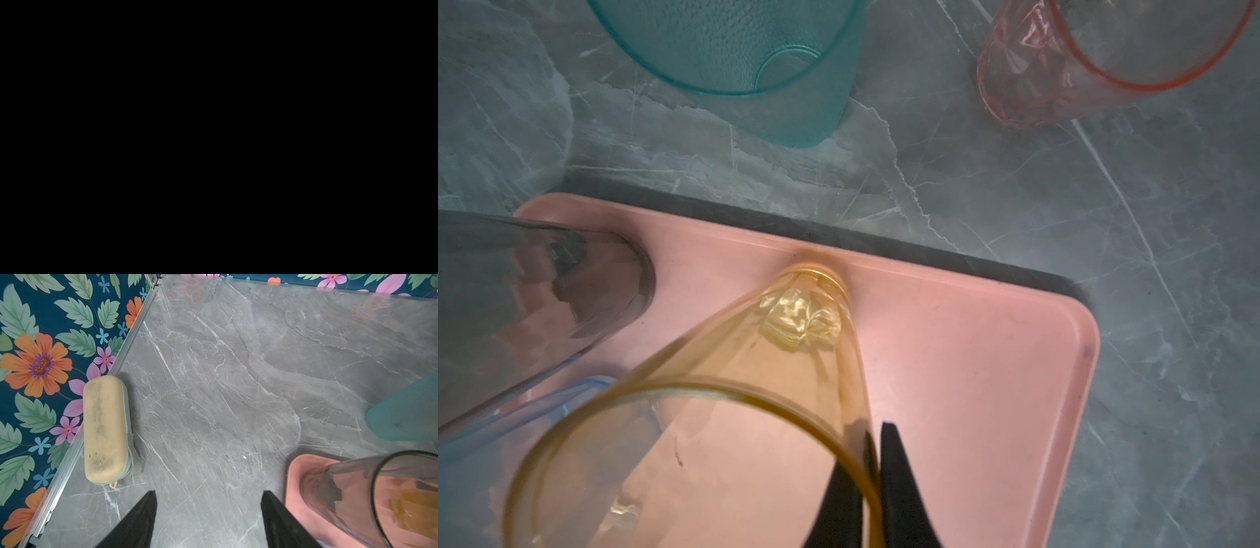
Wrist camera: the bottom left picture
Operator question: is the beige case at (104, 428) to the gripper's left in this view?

yes

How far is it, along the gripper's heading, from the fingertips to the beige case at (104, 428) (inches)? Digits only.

6.1

